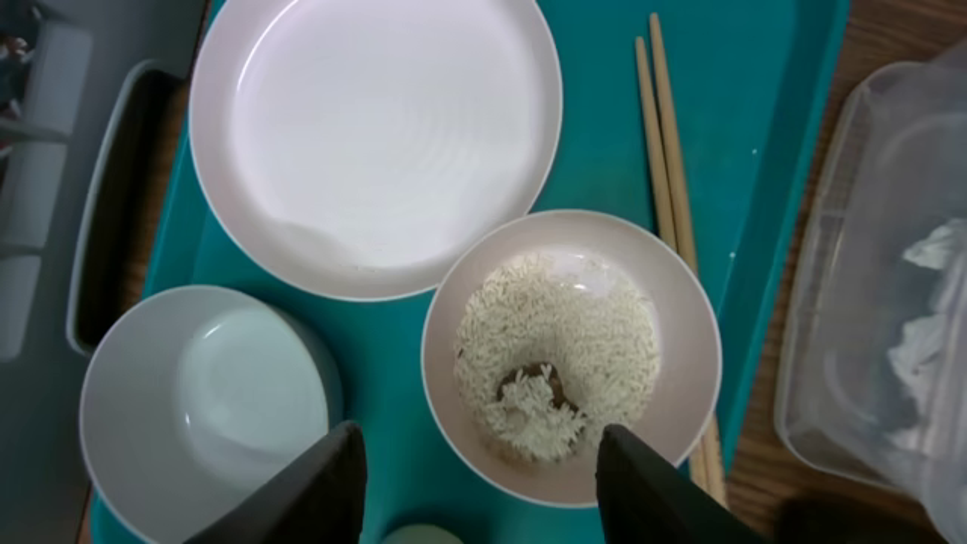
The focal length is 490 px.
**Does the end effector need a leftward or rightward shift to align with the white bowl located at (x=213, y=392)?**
Left

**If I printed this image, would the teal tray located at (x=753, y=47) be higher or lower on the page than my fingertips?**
Higher

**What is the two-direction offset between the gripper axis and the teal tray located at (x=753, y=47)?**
13.2 centimetres to the right; 7.1 centimetres up

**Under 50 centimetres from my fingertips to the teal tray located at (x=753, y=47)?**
Yes

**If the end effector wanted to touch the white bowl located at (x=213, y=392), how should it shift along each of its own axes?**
14.4 centimetres to the left; 9.8 centimetres down; 13.9 centimetres forward

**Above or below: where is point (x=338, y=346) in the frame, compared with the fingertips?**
Above

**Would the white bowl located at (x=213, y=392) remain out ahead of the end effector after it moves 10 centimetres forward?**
Yes

